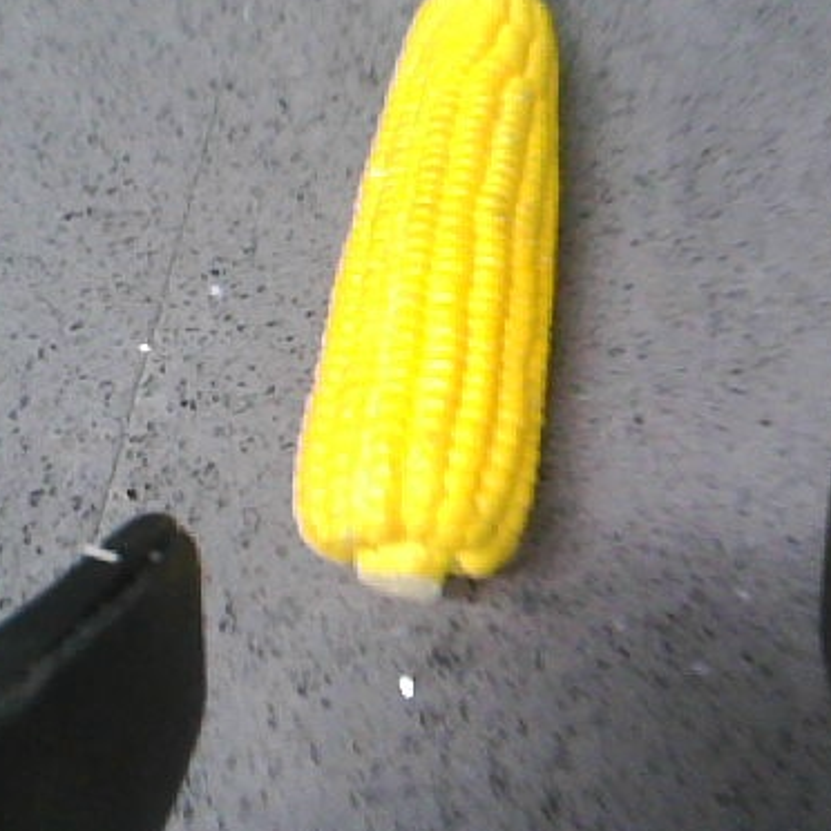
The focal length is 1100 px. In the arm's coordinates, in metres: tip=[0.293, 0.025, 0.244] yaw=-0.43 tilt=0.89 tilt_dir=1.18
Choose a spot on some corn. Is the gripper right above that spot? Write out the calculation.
Corn: pixel (418, 450)
Spot straight below the gripper: (561, 761)
Offset right in the picture ≈ -0.026 m
Offset up in the picture ≈ 0.051 m
Picture right, in the arm's axes = (cos(yaw), sin(yaw)) = (cos(-0.43), sin(-0.43)) = (0.909, -0.417)
Picture up, in the arm's axes = (-sin(yaw), cos(yaw)) = (0.417, 0.909)
Move = offset right × picture right + offset up × picture up = -0.026 × (0.909, -0.417) + 0.051 × (0.417, 0.909) = (-0.002, 0.057) m
Target = tip + move = (0.293, 0.025) + (-0.002, 0.057) = (0.291, 0.082) m
Distance to move = √((-0.002)² + 0.057²) = 0.057 m
Lined up (within 0.02 m)? 0.057 ≥ 0.02, so no
